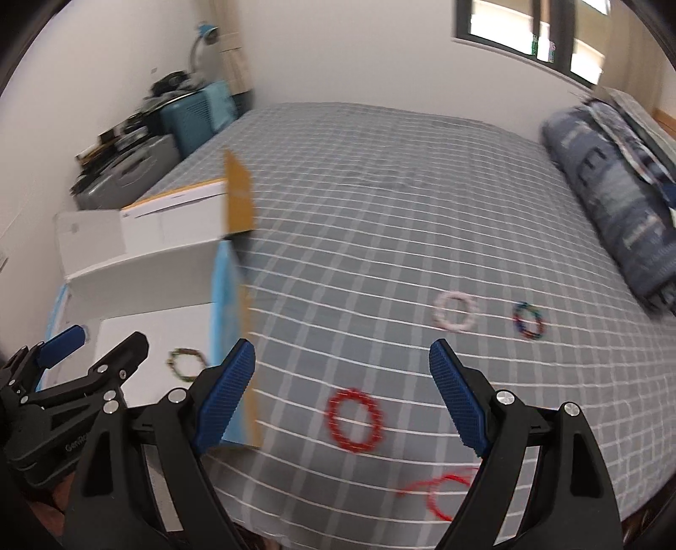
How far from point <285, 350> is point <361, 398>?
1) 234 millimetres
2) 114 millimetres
2

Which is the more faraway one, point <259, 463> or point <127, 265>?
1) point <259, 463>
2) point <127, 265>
2

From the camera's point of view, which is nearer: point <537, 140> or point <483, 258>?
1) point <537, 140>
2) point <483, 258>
2

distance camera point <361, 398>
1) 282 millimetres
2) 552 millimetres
1

